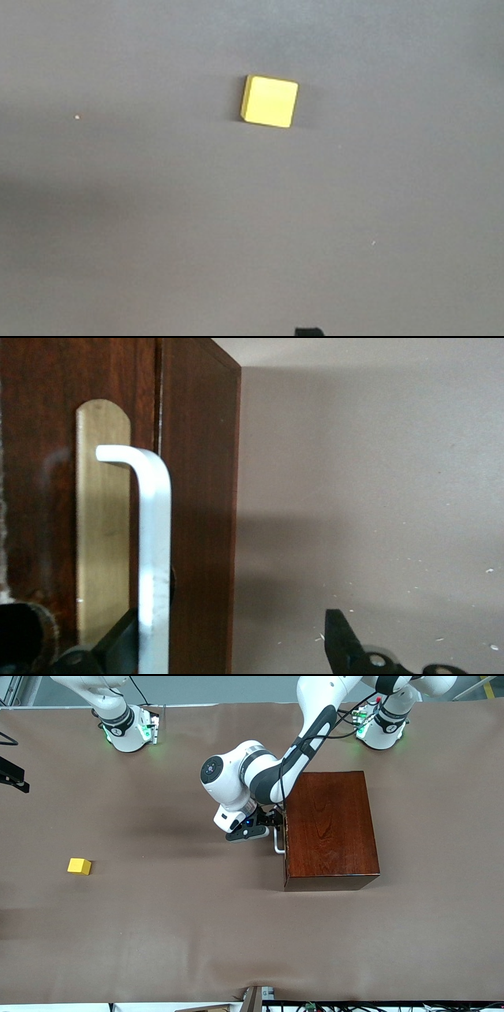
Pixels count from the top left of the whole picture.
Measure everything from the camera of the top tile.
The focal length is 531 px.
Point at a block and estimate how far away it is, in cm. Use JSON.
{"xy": [268, 100], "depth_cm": 57.2}
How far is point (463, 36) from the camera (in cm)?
59.7
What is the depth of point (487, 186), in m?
0.63
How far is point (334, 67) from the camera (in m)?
0.61
